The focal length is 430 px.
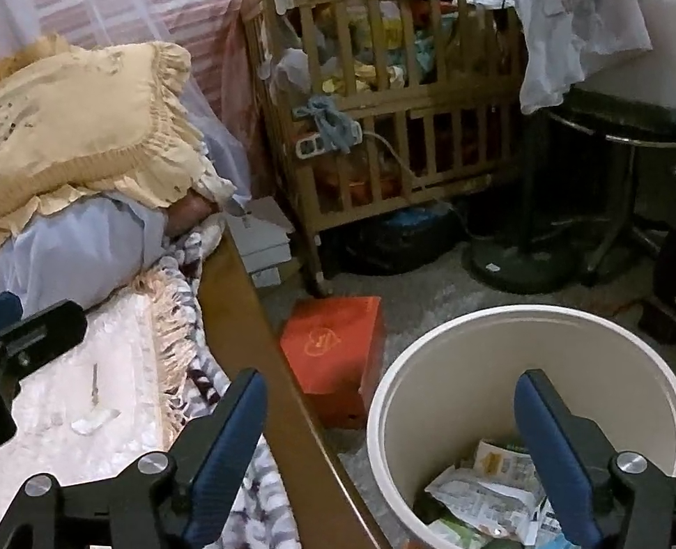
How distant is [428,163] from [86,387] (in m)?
1.04

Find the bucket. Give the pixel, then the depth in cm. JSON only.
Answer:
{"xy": [527, 329], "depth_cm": 39.4}

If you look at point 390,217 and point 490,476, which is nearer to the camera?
point 490,476

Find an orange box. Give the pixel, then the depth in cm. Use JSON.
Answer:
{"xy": [336, 357], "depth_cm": 88.4}

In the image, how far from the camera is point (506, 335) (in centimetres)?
40.0

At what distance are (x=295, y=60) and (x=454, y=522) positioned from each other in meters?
0.94

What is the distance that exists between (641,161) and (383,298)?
0.90m

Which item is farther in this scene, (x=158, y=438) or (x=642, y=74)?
(x=642, y=74)

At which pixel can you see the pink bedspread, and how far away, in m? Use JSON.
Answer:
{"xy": [54, 469], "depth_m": 0.316}

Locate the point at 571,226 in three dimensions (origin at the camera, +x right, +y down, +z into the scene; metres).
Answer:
(0.750, -0.155, 1.236)

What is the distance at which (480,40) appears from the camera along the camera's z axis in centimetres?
104.3

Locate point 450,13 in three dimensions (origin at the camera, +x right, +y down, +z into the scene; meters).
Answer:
(0.293, -0.720, 0.999)

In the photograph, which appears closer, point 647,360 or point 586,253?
point 647,360

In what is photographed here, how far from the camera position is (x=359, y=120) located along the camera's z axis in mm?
1055

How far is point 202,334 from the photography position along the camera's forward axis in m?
0.45

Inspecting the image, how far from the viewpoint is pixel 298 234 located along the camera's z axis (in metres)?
1.25

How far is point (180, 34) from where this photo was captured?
4.435 feet

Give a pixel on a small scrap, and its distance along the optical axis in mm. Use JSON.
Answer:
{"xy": [92, 416], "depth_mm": 368}

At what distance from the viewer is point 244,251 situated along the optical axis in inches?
46.83

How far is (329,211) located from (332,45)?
1.465 feet

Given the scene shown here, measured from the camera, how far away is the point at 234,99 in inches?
57.74
